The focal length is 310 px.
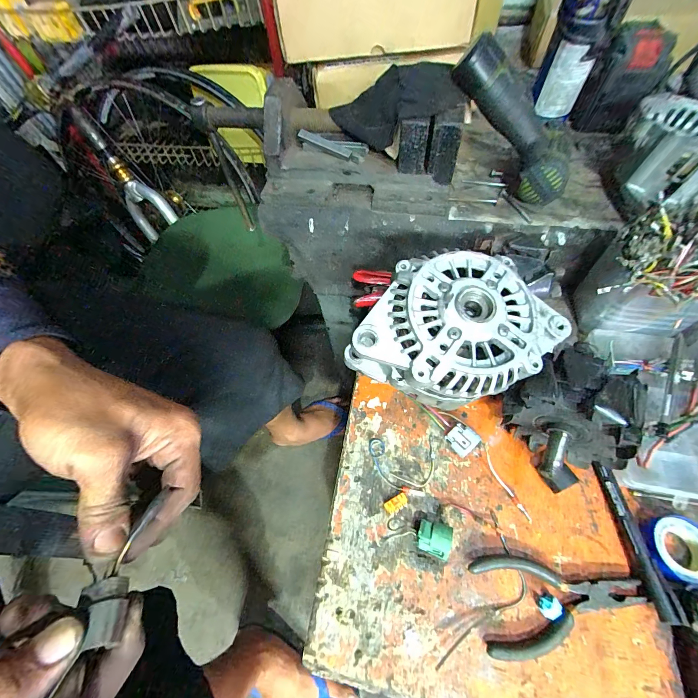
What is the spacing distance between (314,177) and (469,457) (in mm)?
402

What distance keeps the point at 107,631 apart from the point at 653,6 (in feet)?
3.484

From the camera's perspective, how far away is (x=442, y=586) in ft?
0.894

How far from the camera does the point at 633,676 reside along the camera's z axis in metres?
0.239

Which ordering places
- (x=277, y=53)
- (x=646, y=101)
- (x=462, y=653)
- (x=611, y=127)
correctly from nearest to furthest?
(x=462, y=653) → (x=646, y=101) → (x=611, y=127) → (x=277, y=53)

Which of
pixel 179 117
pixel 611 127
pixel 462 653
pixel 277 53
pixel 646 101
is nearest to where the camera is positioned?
pixel 462 653

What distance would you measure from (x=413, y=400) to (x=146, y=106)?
1.002 m

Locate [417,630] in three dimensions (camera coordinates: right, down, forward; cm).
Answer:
(5.6, 23.2, 25.8)

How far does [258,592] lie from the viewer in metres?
0.683

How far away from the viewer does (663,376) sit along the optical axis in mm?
332

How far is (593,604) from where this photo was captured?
25.3 cm

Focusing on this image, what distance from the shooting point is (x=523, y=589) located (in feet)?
0.879

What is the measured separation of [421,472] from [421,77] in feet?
1.444

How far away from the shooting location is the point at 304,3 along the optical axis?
50.3 centimetres

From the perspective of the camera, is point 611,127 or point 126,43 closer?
point 611,127

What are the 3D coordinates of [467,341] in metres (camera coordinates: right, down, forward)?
(0.096, -0.006, 0.255)

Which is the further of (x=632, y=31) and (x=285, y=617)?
(x=285, y=617)

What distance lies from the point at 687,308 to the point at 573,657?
0.338m

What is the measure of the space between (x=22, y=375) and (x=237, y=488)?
70.1 cm

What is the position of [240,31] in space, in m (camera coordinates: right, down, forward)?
(-0.215, -0.629, 0.623)

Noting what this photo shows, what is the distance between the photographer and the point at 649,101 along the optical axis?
0.398m

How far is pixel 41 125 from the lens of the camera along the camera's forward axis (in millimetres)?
833
